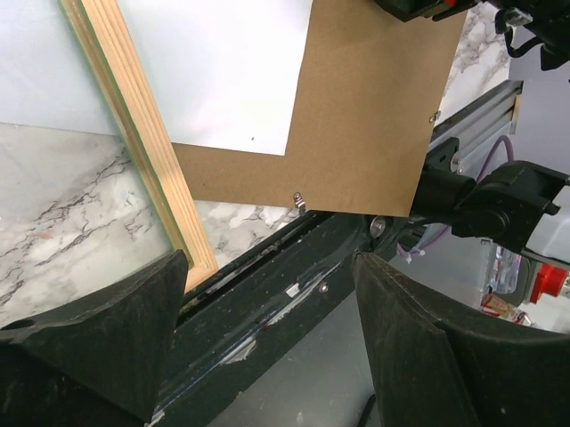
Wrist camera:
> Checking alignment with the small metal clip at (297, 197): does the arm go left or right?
right
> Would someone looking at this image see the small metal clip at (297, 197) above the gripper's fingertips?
yes
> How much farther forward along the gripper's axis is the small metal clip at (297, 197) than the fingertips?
roughly 12.9 cm
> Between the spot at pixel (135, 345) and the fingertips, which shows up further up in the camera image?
the fingertips
